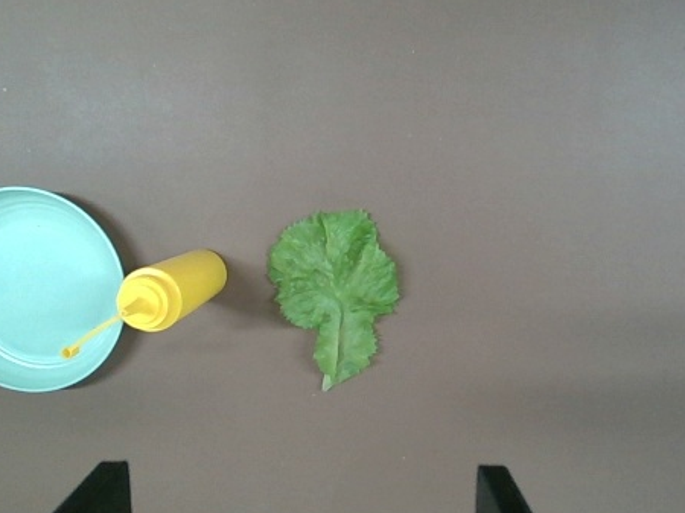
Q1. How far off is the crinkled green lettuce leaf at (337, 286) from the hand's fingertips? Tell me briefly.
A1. The separation between the fingertips and the crinkled green lettuce leaf at (337, 286) measures 382 mm.

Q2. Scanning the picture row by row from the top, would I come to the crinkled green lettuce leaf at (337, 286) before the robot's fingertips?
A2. Yes.

